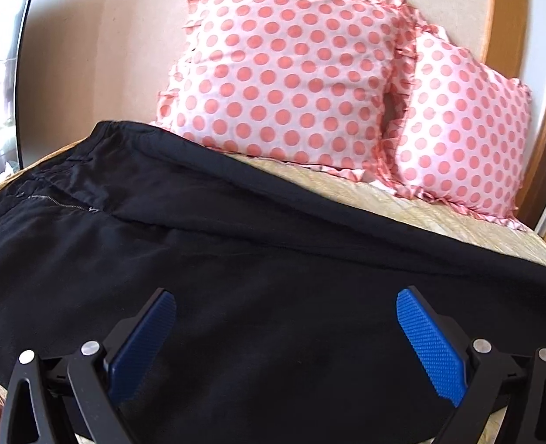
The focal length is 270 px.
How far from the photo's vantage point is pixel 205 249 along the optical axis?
23.8 centimetres

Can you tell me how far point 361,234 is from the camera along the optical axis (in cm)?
29.2

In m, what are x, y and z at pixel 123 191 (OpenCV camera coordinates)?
(-0.184, -0.036, 0.292)

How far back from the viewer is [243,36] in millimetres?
425

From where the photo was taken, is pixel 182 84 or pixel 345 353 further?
pixel 182 84

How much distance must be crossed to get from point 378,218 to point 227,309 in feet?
0.752

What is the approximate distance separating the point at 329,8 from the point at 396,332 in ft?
1.840

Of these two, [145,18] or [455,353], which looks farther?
[145,18]

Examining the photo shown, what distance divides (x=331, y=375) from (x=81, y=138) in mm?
840

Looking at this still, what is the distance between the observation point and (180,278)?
0.655ft

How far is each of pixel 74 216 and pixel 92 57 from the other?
599 mm

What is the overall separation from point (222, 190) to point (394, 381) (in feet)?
0.884

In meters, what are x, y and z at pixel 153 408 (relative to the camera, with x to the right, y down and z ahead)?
(-0.067, 0.102, 0.111)

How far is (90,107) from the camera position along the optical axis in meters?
0.581

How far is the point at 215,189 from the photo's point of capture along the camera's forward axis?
12.55 inches

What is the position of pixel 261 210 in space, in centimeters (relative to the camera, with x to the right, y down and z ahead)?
(-1.3, -1.3, 29.5)

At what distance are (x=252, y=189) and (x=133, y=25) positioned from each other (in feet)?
1.907

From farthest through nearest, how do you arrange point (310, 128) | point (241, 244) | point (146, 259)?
point (310, 128), point (241, 244), point (146, 259)

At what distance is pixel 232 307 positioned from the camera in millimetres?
189

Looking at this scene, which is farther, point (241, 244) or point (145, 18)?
point (145, 18)

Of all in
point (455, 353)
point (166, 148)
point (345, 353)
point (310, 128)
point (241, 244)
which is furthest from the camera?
point (310, 128)

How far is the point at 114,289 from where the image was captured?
0.569 feet

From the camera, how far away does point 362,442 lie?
0.111m
